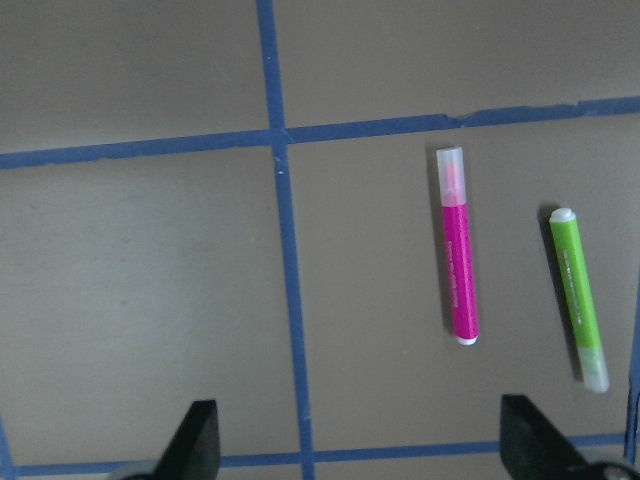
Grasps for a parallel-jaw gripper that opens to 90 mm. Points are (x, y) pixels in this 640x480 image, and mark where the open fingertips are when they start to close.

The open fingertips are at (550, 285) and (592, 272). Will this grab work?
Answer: Yes

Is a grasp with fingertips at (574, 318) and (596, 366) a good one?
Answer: No

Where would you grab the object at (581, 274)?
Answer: [[549, 313], [603, 297]]

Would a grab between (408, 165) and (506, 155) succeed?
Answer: No

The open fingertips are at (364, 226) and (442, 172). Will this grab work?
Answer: No

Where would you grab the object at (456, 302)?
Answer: [[421, 254], [492, 251]]

